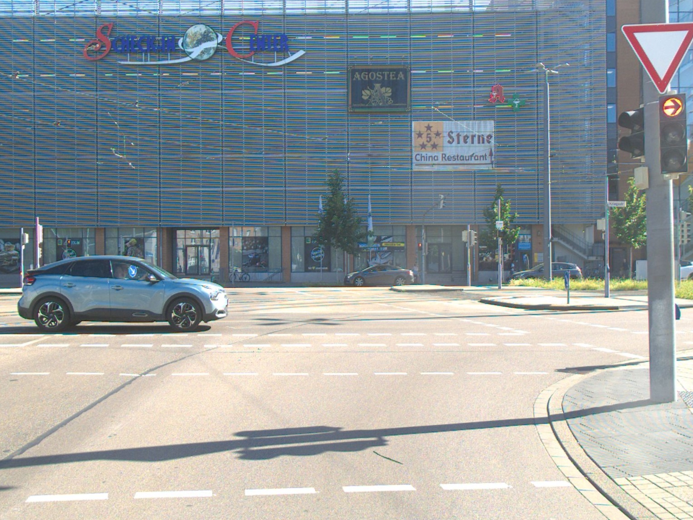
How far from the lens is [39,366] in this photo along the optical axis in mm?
10272

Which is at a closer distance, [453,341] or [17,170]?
[453,341]

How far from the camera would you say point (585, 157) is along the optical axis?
62900 mm

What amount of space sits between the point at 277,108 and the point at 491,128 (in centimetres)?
1830

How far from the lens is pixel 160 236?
62.9 meters

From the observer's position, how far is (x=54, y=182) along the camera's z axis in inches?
2459

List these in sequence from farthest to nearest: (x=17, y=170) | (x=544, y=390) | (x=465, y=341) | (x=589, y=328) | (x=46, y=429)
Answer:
(x=17, y=170)
(x=589, y=328)
(x=465, y=341)
(x=544, y=390)
(x=46, y=429)

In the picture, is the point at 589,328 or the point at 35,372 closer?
the point at 35,372

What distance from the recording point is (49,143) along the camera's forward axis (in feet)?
205

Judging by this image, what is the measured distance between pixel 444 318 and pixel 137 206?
48428 mm

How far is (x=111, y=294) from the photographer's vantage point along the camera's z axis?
1494 cm

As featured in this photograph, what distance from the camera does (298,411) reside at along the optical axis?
7656mm

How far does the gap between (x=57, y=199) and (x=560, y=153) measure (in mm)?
43025

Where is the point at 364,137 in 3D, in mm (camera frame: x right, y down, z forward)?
(1511, -9952, 62727)

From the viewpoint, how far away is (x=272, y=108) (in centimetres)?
6252

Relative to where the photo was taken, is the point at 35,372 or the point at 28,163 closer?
the point at 35,372

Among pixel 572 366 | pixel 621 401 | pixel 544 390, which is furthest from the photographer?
pixel 572 366

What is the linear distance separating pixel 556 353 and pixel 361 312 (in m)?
8.82

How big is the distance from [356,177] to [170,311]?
4840 cm

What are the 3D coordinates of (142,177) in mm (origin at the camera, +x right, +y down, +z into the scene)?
(-17570, -6781, 62669)

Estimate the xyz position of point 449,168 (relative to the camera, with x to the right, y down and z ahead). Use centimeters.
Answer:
(872, -744, 6260)

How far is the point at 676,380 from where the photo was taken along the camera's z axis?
31.2 ft

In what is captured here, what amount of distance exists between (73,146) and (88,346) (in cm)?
5431
